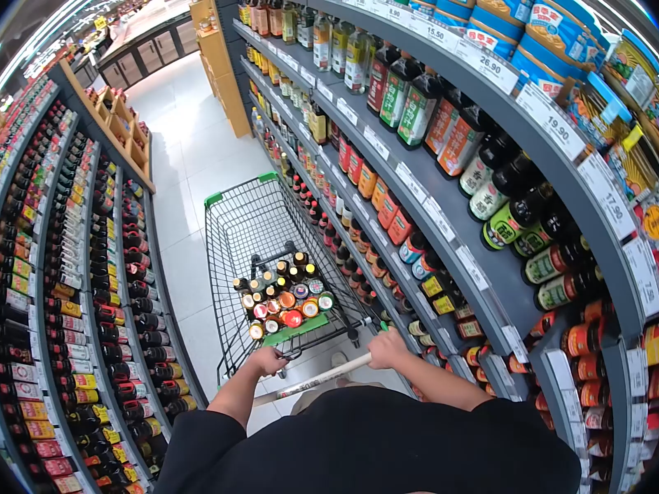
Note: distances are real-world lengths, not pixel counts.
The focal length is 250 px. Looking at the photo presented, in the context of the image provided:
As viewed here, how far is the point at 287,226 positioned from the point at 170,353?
3.709 ft

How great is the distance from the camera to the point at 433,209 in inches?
19.93

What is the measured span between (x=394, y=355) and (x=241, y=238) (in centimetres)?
98.4

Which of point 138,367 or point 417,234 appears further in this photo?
point 138,367

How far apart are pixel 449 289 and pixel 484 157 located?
0.36 m

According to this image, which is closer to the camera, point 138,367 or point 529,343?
point 529,343

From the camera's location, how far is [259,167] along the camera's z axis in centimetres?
225.4

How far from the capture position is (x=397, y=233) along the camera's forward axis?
78.3cm

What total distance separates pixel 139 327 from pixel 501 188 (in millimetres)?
1810

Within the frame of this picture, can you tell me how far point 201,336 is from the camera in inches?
61.99

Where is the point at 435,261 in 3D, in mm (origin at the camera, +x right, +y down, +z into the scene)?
(288, 40, 651)

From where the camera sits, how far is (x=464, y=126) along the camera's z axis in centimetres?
42.0

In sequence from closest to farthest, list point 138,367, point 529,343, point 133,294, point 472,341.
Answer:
point 529,343
point 472,341
point 138,367
point 133,294

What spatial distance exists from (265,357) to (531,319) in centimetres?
67.9

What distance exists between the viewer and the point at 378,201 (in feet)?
2.72

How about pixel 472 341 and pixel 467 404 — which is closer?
pixel 467 404

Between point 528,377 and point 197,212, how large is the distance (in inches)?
90.02

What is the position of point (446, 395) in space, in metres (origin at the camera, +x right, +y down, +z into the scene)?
(0.219, 0.281, 0.380)

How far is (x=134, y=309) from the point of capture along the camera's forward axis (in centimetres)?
120.5

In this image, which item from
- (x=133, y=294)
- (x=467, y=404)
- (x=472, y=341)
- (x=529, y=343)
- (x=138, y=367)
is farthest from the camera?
(x=133, y=294)

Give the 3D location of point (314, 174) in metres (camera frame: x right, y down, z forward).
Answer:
(-0.077, -0.379, 1.286)

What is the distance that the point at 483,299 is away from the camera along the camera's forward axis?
1.474 feet

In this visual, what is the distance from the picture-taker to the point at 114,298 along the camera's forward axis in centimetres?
102.4
